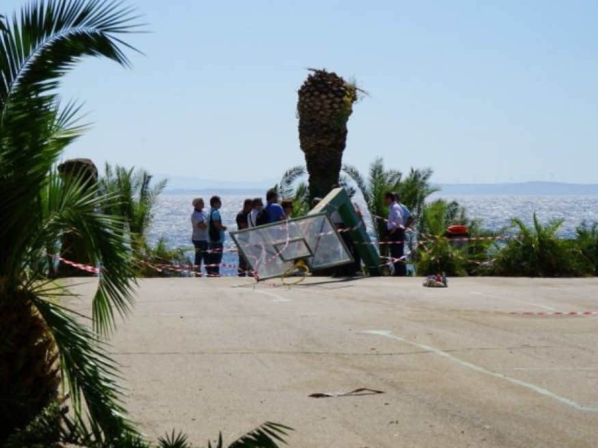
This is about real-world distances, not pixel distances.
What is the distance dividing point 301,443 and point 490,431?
4.75 feet

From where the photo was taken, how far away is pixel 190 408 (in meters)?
8.54

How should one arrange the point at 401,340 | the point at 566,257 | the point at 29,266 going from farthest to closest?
the point at 566,257 > the point at 401,340 > the point at 29,266

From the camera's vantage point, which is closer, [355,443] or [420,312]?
[355,443]

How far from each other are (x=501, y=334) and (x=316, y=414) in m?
5.17

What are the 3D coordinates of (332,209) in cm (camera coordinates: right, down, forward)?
(73, -32, 2312)

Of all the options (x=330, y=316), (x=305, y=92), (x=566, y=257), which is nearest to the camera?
(x=330, y=316)

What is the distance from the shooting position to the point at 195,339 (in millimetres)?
12420

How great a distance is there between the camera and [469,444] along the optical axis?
7.45 meters

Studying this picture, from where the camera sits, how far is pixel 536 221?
24.4 meters

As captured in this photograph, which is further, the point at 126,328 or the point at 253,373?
the point at 126,328

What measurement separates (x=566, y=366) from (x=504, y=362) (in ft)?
2.04

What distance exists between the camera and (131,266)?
24.1ft

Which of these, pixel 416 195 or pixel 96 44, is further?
pixel 416 195

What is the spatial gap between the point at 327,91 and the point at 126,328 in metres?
18.0

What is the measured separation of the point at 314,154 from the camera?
30.2 metres

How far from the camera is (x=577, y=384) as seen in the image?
9.71m

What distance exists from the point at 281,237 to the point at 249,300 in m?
4.55

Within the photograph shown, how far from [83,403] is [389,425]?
2.61 meters

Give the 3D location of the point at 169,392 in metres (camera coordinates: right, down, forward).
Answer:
(-1.13, 1.46, 9.19)

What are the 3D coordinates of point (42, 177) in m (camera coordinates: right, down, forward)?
(-1.70, -0.31, 7.02)

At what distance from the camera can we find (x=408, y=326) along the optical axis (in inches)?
538

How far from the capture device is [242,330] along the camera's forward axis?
13.3m
